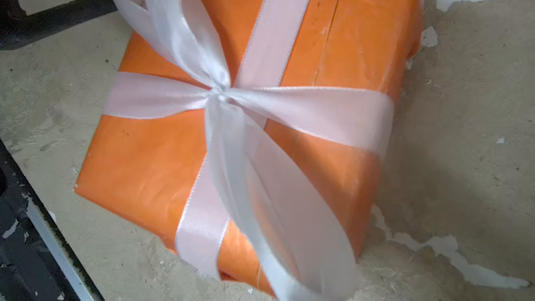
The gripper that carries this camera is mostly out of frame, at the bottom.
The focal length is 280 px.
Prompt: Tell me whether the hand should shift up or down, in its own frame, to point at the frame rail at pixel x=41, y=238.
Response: Down

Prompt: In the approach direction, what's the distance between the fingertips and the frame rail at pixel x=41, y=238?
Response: Around 10.9 cm

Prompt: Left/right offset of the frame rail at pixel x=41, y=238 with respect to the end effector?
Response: 22.3 cm left

